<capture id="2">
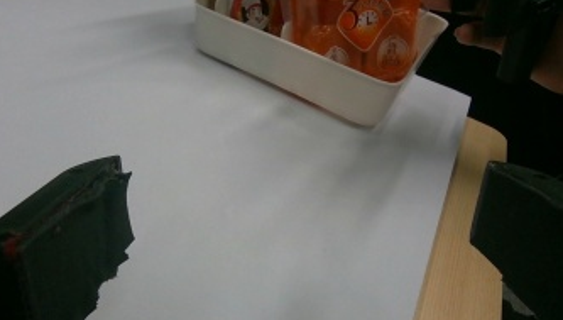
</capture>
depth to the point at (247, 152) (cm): 28
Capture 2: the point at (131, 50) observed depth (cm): 36
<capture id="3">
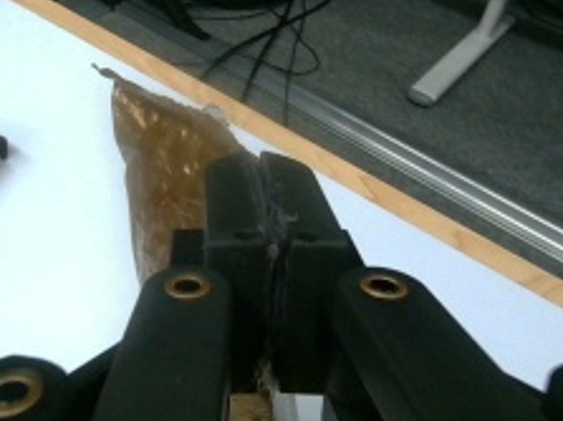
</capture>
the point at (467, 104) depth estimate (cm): 148
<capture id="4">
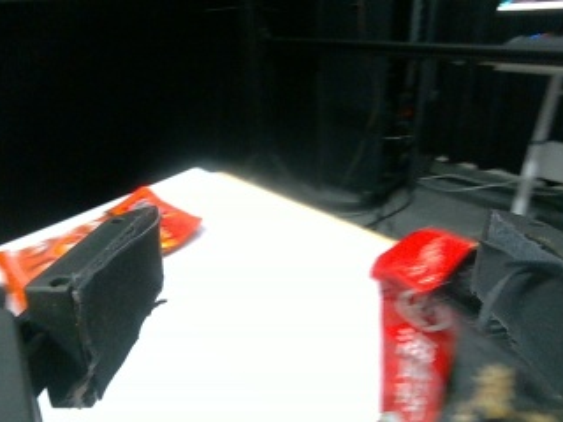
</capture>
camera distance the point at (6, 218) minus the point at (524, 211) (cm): -51
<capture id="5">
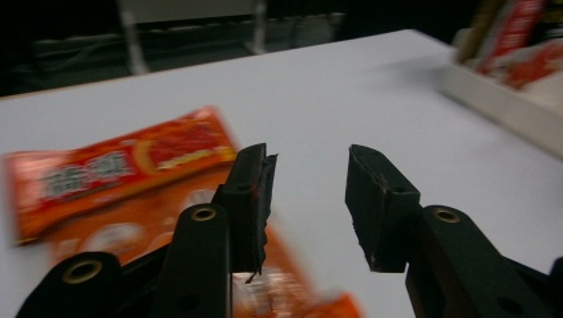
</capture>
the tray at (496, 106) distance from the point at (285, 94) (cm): 30
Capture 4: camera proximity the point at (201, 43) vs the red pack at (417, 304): red pack at (417, 304)
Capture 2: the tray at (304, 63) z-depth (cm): 33
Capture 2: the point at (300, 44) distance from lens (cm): 34
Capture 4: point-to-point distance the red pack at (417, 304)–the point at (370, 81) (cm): 145
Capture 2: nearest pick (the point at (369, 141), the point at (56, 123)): point at (56, 123)
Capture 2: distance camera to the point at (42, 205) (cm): 6
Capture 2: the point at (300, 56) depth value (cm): 33
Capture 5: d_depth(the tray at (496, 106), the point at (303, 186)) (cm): 12
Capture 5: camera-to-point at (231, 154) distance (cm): 29
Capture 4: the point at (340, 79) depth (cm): 156
